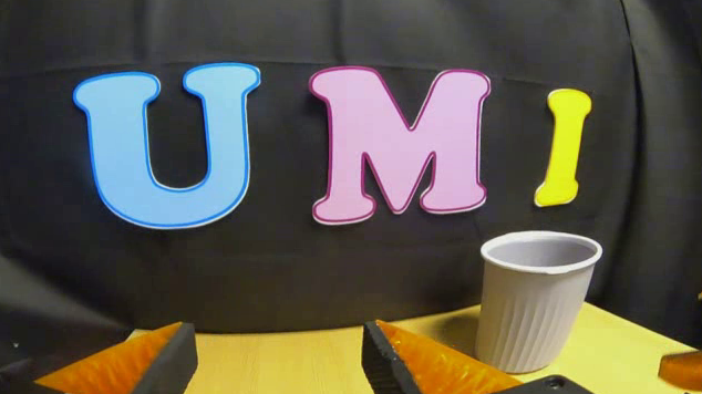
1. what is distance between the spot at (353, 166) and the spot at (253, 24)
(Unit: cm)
30.5 cm
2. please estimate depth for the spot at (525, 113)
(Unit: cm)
64.7 cm
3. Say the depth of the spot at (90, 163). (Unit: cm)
44.8 cm
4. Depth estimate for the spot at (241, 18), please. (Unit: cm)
46.8 cm
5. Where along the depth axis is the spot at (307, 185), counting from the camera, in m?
0.562 m
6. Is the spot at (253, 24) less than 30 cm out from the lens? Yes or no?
no
